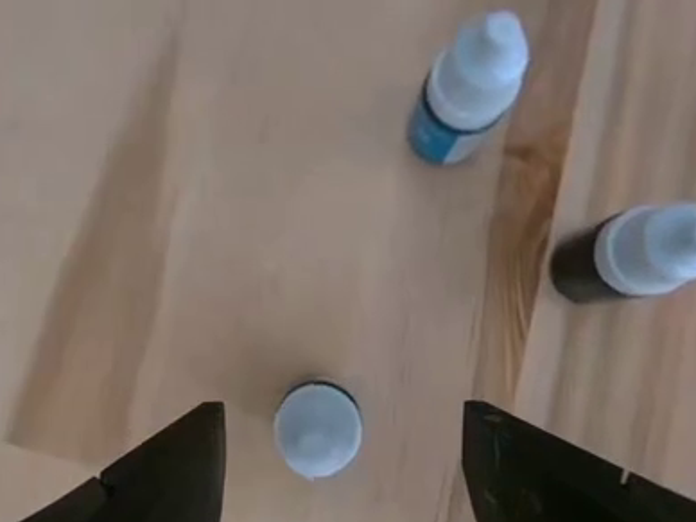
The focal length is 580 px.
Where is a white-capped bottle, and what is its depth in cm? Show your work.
Position in the image: (320, 431)
Edges: (319, 381), (319, 478)
Span in the image = 478 - 381 = 97 px
True span: about 1.9 cm
Distance from the camera = focal length * true span / span in the image = 580 * 1.9 / 97 = 11.4 cm
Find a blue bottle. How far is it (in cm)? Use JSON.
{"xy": [465, 90], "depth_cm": 11.0}
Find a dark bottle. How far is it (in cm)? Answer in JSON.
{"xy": [635, 253], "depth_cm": 10.9}
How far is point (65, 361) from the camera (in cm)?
14.9
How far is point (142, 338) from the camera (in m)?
0.15
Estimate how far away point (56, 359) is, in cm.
14.9
